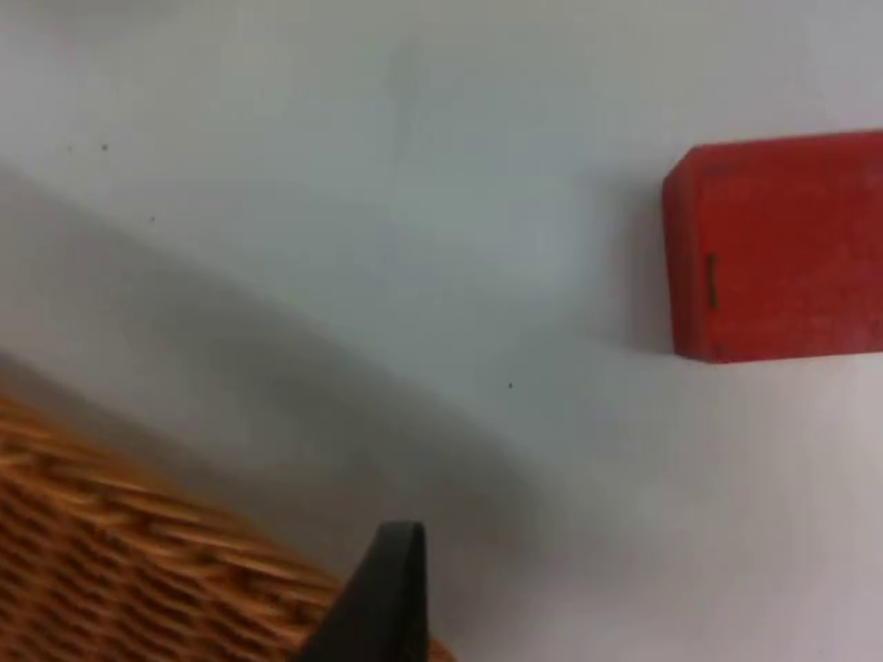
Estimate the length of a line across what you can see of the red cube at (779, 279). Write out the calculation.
True size ≈ 4.7 cm
Edges: (769, 139), (786, 358)
Size in the image = sqrt((786 - 769)^2 + (358 - 139)^2) = 220 px
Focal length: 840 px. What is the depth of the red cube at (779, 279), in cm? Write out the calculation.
Depth = focal length * true size / size in the image = 840 * 4.7 / 220 = 17.9 cm
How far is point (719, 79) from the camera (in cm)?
22.9
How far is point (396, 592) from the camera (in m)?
0.093
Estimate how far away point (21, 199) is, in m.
0.252
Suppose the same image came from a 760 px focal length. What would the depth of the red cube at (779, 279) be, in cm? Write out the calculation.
Depth = focal length * true size / size in the image = 760 * 4.7 / 220 = 16.2 cm
